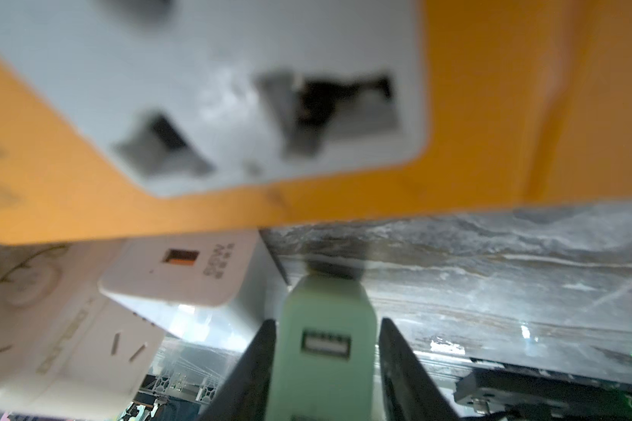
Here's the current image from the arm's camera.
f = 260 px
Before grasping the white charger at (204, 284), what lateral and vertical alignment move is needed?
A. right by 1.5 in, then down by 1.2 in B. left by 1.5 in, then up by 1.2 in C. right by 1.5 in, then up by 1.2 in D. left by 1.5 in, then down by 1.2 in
B
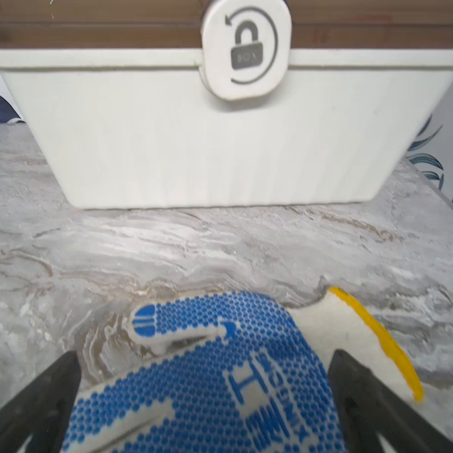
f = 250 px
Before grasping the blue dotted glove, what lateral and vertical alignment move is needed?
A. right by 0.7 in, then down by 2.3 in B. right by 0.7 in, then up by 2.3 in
A
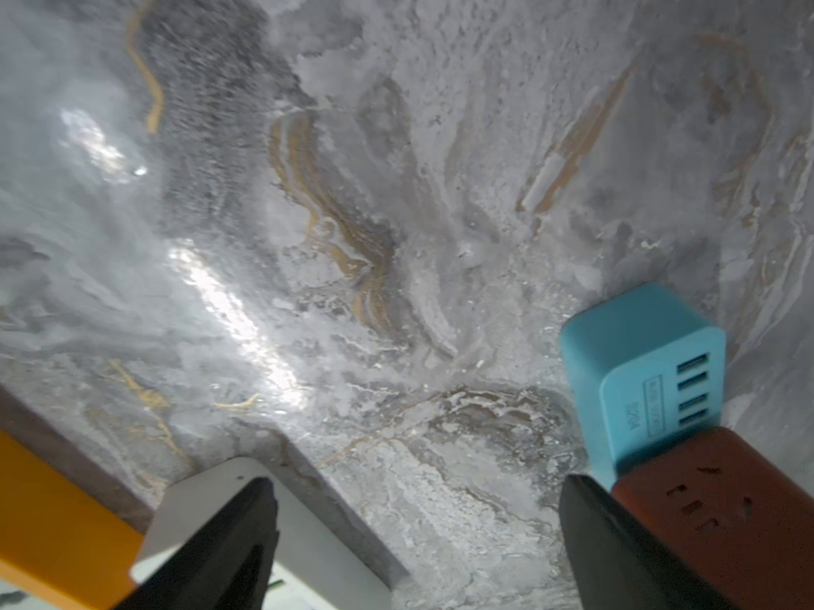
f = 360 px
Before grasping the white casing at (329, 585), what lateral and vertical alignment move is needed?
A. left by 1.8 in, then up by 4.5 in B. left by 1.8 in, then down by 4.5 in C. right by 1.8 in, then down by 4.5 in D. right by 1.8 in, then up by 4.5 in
B
